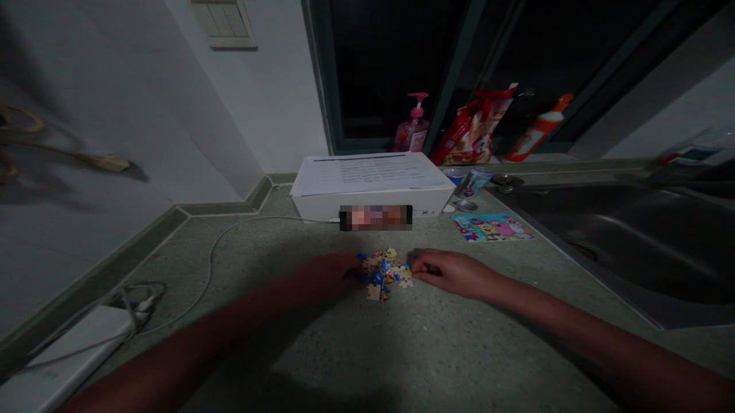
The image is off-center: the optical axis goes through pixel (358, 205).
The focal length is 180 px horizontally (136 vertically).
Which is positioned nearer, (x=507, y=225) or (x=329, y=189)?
(x=329, y=189)

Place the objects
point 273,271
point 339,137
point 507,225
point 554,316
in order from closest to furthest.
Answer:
point 554,316, point 273,271, point 507,225, point 339,137

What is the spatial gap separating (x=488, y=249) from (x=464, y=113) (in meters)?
0.488

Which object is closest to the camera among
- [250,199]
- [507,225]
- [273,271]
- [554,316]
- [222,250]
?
[554,316]

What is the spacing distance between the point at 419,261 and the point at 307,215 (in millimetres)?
269

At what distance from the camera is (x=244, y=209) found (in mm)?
471

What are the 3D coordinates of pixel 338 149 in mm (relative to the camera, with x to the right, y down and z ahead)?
(-71, -264, 632)

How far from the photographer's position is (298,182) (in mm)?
392

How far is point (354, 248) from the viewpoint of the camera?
0.383m

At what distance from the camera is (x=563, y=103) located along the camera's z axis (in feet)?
1.570

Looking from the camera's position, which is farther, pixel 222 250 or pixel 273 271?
pixel 222 250

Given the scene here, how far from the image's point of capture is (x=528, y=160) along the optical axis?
0.673 m

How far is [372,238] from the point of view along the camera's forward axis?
0.403m

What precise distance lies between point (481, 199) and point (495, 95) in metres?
0.349

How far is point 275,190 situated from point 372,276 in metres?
0.460

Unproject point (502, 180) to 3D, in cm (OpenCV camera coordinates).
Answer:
(47.5, -11.0, 58.3)

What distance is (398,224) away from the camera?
1.340ft

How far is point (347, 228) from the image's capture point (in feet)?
1.328

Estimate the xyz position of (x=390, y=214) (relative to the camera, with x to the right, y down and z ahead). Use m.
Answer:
(0.075, 0.028, 0.408)

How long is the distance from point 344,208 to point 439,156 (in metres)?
0.428

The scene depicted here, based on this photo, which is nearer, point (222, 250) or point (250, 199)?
point (222, 250)

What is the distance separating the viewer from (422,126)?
20.52 inches

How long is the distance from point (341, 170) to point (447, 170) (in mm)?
262
